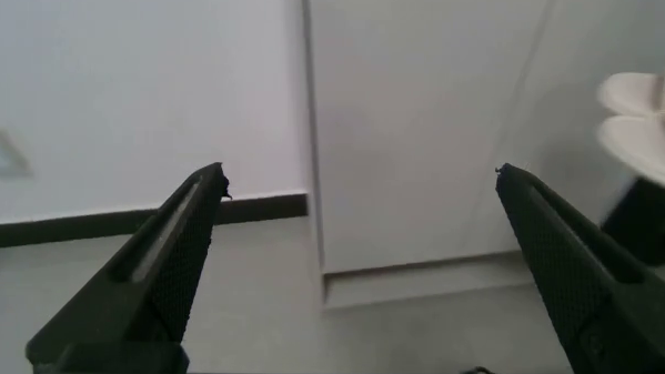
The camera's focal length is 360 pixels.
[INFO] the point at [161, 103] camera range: 567 millimetres
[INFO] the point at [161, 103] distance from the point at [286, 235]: 324 millimetres
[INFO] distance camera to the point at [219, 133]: 613 millimetres
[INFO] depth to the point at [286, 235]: 715 millimetres
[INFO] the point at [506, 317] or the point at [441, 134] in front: The point at [441, 134]
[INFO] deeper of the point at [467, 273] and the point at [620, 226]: The point at [467, 273]
